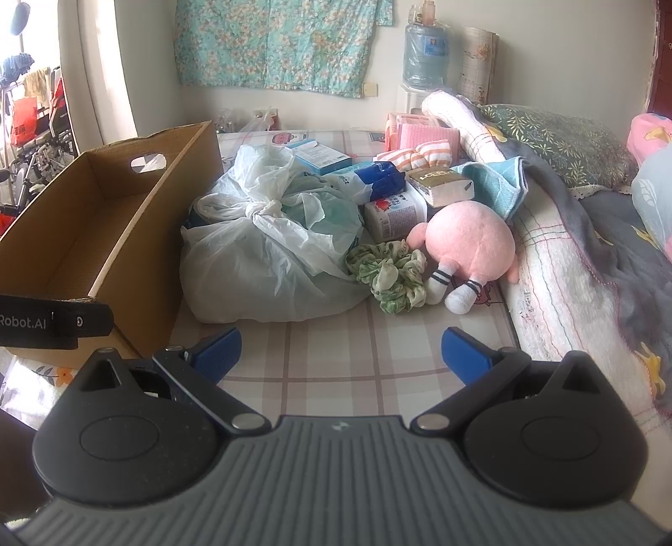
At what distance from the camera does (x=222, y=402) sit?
0.205 ft

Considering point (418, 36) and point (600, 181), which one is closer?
point (600, 181)

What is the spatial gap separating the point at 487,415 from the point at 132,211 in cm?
53.0

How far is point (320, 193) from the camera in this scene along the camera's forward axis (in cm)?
28.5

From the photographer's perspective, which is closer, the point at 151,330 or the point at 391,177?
the point at 151,330

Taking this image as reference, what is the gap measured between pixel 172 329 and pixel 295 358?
0.124 meters

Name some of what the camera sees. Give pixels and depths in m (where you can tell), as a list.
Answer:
- plush toy [466, 248]: 0.271 m
- bed [336, 370]: 0.253 m
- cardboard box [139, 252]

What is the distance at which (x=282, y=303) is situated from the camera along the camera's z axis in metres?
0.270

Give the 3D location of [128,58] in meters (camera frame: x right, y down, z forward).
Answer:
(-1.245, -1.186, 1.218)

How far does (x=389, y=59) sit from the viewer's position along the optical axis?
5.247ft

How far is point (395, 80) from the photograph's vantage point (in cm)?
168.8

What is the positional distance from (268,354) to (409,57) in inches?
68.27

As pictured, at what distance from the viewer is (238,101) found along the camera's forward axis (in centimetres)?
195.5

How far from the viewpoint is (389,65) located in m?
1.624

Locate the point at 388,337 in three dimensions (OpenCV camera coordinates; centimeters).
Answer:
(4.4, 7.0, 27.8)

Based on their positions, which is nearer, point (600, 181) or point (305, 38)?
point (600, 181)

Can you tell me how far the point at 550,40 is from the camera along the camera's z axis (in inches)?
53.48

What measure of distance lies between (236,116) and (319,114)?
0.656 m
